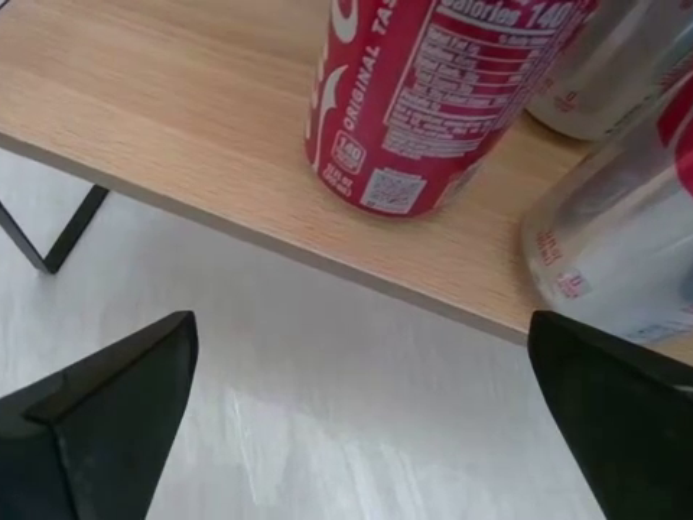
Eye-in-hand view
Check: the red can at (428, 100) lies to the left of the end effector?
no
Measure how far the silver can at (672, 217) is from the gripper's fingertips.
8.5 cm
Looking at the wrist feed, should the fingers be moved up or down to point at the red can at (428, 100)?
up
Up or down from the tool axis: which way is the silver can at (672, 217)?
up
